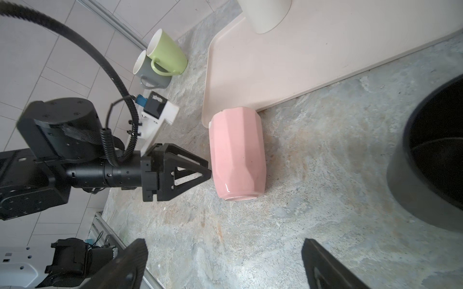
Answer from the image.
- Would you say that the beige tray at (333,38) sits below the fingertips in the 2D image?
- No.
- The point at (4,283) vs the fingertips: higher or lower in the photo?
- Lower.
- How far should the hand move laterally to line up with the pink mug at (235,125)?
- Right: 1.3 centimetres.
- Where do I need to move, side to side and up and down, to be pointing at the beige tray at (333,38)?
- Right: 16.1 centimetres and up: 12.3 centimetres.
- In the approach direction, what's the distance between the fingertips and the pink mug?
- 15.2 centimetres.
